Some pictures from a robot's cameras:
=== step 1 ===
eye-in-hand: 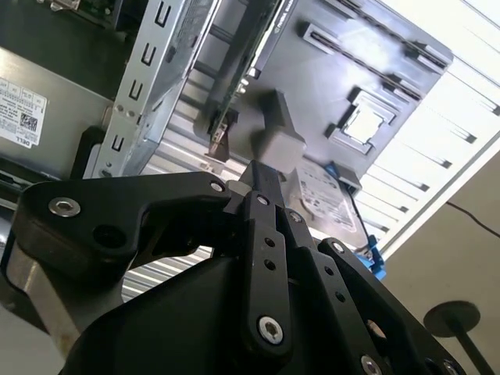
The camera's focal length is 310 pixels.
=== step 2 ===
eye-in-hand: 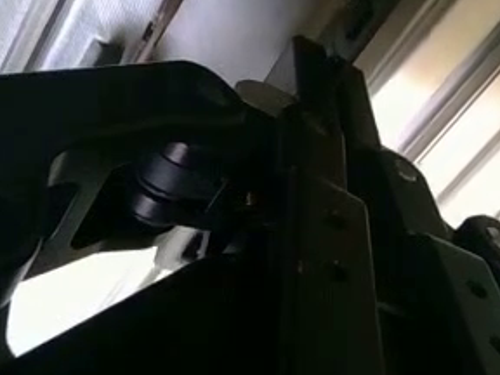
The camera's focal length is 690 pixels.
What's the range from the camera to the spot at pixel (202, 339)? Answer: The picture puts the spot at pixel (202, 339) at a depth of 78 mm.
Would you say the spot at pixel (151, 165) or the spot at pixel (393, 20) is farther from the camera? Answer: Of the spot at pixel (151, 165) and the spot at pixel (393, 20), the more remote from the camera is the spot at pixel (393, 20).
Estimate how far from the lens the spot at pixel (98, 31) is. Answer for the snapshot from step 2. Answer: The camera is separated from the spot at pixel (98, 31) by 161 mm.
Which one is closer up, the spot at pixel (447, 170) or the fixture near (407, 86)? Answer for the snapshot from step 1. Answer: Checking the spot at pixel (447, 170) against the fixture near (407, 86), the one with less depth is the fixture near (407, 86).
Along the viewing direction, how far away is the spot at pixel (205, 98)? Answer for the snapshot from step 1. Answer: Seen from the camera, the spot at pixel (205, 98) lies at a depth of 351 mm.
